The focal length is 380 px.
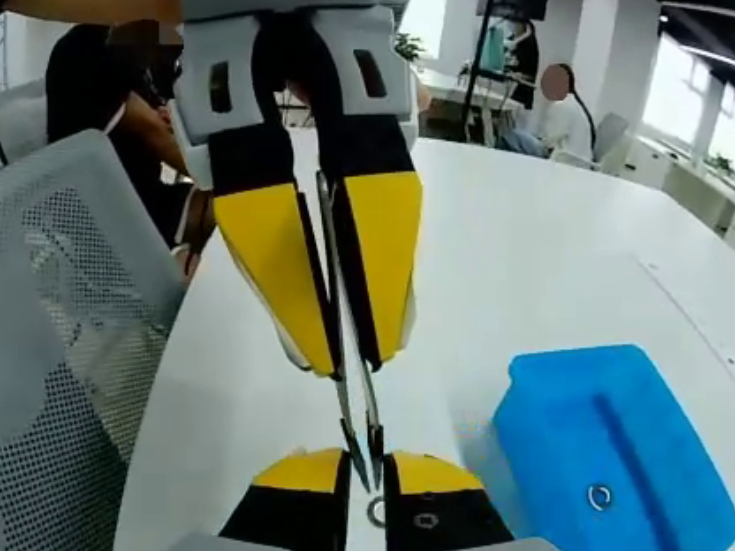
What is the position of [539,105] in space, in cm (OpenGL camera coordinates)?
(115.1, 115.2, -214.0)

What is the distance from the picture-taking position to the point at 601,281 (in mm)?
391

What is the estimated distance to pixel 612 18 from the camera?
2.641m

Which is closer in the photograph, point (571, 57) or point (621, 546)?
point (621, 546)

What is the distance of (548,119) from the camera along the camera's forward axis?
2.046 meters

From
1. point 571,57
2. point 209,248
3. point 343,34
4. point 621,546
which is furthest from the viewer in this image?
point 571,57

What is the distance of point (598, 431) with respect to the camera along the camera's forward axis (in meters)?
0.216

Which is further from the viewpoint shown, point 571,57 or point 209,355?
point 571,57

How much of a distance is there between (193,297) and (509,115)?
2464 millimetres

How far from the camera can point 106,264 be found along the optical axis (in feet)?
0.786

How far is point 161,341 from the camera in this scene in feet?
0.922

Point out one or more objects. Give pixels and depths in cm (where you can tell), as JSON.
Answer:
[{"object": "small metal washer", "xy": [377, 514]}, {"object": "blue container", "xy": [686, 543]}, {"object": "white table", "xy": [545, 258], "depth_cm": 41.3}, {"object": "thin steel tweezers", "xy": [370, 398]}]

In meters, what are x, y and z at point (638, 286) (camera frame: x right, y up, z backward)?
(0.352, -0.013, -0.394)

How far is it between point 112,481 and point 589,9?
16.441 ft

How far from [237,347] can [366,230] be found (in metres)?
0.197

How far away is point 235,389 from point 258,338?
0.161ft

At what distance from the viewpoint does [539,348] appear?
28.7 centimetres

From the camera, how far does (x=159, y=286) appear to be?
28.6 cm
